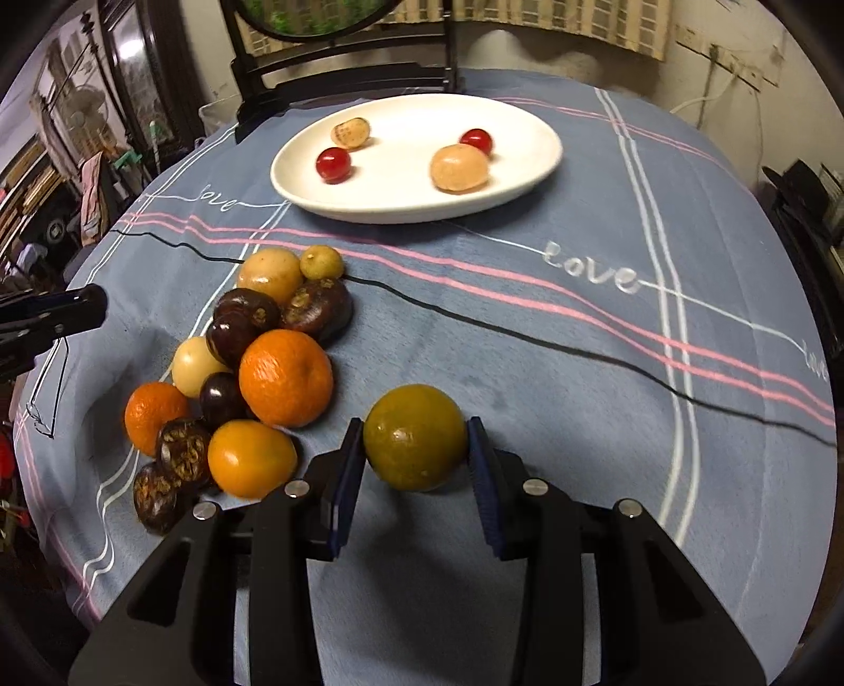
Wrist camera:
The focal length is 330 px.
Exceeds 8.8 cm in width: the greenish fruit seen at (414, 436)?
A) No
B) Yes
A
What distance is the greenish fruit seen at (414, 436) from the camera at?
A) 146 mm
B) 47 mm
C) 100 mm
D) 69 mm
C
